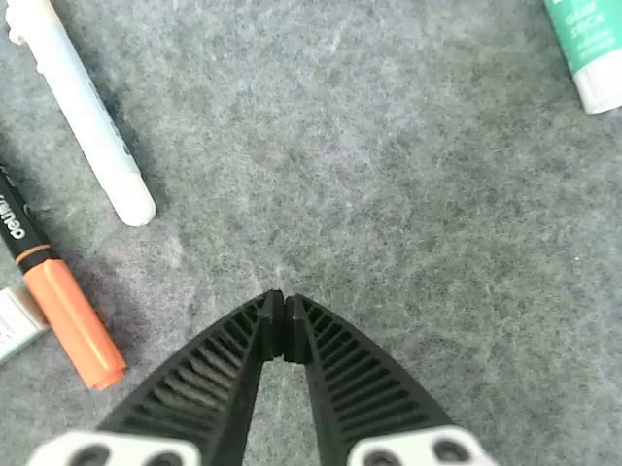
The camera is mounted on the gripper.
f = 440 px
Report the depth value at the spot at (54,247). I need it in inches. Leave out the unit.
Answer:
5.6
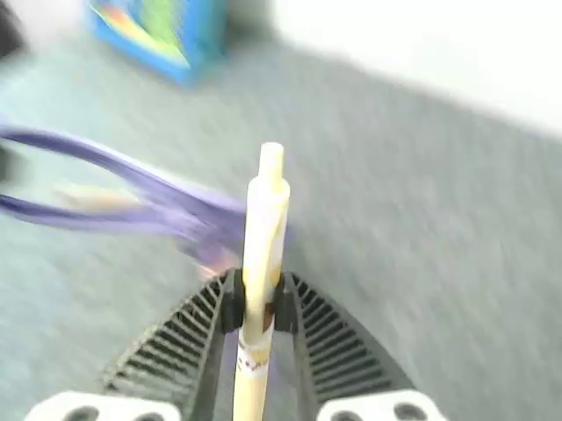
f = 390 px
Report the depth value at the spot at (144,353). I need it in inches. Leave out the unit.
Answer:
3.5
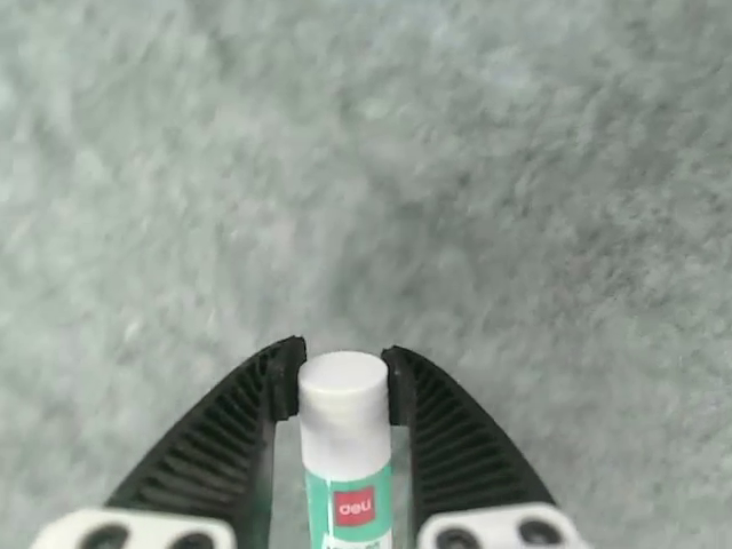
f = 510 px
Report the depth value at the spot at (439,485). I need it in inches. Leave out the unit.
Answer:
3.3
